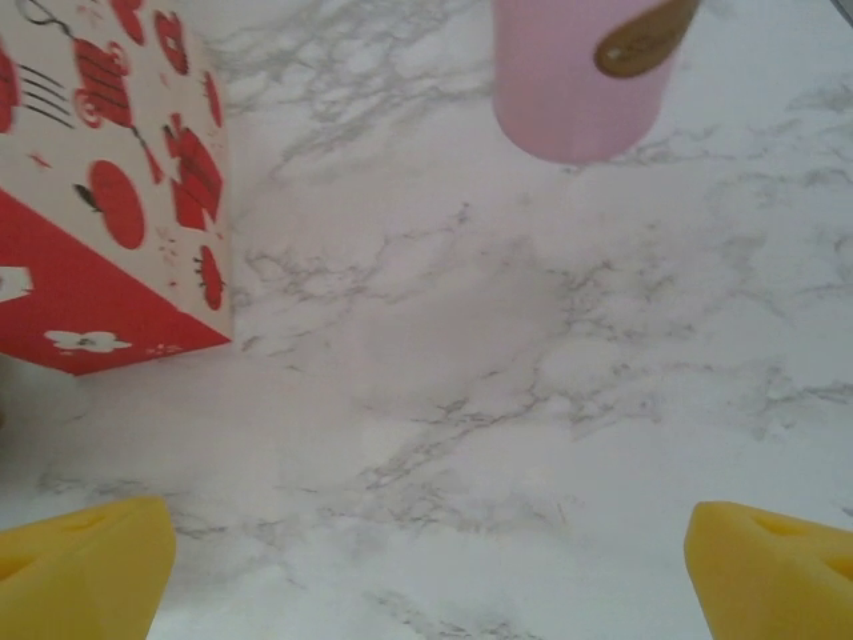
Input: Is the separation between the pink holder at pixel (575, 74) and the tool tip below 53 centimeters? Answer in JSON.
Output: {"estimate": true}
